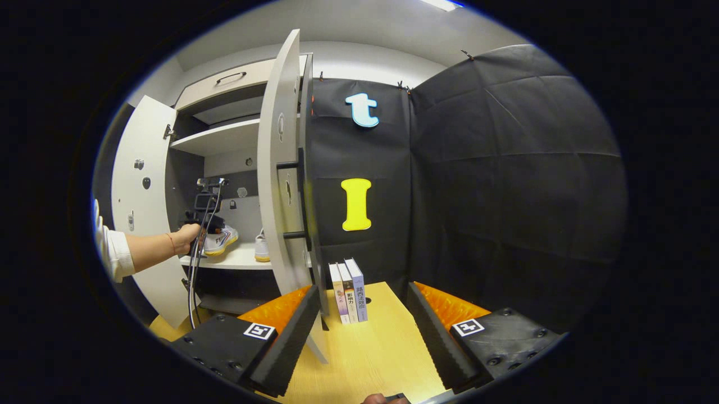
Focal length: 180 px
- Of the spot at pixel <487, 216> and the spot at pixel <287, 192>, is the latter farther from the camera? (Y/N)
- N
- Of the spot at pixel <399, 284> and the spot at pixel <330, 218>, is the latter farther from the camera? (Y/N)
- N
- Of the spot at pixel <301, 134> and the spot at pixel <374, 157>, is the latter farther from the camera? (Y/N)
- Y
